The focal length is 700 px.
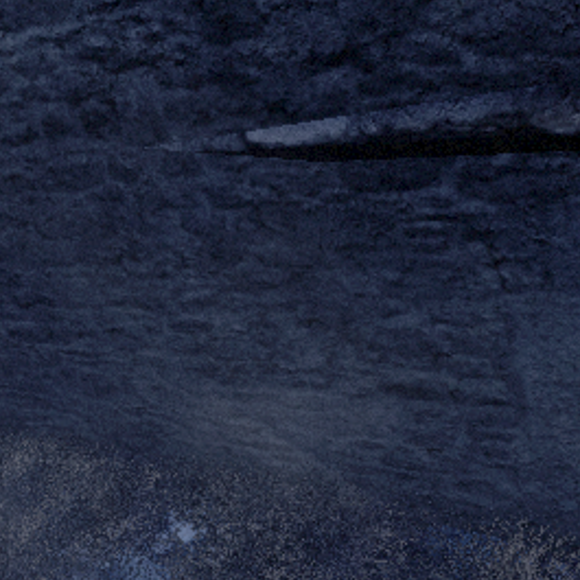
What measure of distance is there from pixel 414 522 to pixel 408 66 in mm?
2913

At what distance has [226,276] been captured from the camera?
3.60 m

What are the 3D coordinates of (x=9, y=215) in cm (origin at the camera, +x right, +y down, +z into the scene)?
(-160, -43, 376)

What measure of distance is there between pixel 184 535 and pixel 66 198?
7.61ft

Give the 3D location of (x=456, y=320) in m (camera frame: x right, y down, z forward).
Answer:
(0.72, 0.12, 3.37)

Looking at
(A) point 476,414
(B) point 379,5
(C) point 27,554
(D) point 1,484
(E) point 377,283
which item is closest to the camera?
(B) point 379,5

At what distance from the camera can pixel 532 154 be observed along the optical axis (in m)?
2.69

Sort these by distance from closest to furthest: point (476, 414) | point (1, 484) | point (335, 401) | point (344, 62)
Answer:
point (344, 62) → point (476, 414) → point (335, 401) → point (1, 484)

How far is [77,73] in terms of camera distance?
2.95m

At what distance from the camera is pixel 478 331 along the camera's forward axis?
133 inches

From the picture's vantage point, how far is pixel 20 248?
3.94 m

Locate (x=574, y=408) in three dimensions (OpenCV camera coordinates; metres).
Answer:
(1.27, 0.52, 3.54)

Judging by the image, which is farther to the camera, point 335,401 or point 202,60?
point 335,401

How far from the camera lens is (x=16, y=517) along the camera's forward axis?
5152mm

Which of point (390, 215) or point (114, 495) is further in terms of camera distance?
point (114, 495)

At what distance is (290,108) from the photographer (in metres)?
2.80

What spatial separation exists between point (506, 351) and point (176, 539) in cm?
269

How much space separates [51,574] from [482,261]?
3486 mm

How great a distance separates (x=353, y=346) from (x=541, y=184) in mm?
1303

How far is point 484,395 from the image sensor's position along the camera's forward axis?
12.0 feet

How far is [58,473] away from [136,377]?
1.36m

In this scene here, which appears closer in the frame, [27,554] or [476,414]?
[476,414]

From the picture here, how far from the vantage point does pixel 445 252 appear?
10.2ft
